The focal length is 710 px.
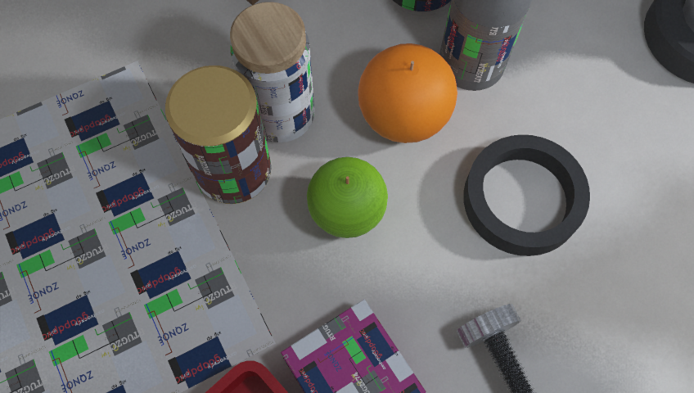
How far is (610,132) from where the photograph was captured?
25.29 inches

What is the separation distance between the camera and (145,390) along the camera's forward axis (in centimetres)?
55.6

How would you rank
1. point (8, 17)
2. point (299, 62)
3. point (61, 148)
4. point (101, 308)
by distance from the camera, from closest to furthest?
point (299, 62) < point (101, 308) < point (61, 148) < point (8, 17)

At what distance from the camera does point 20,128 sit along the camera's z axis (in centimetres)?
64.0

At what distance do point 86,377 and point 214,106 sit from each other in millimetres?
238

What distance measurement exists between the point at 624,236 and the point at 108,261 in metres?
0.435

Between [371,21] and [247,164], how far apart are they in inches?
8.61

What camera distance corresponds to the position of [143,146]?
2.082 ft

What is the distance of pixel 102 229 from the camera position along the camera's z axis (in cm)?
60.5

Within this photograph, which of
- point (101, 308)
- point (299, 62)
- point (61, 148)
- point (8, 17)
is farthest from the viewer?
point (8, 17)

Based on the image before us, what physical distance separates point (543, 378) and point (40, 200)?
17.48 inches

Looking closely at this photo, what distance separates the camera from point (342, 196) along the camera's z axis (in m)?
0.553

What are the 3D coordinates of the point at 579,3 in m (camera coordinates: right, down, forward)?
(0.225, -0.187, 0.694)

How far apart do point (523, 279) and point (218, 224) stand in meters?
0.260

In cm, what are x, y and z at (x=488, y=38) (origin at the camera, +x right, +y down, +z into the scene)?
(11.5, -12.8, 58.0)

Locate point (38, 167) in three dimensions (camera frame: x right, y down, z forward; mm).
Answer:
(-270, -25, 626)

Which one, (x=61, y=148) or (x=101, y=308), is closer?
(x=101, y=308)

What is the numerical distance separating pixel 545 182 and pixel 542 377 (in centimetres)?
16.7

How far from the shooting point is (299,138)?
2.094 feet

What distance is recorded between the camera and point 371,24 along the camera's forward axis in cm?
68.4

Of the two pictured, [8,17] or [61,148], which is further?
[8,17]

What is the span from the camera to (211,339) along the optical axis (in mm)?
571
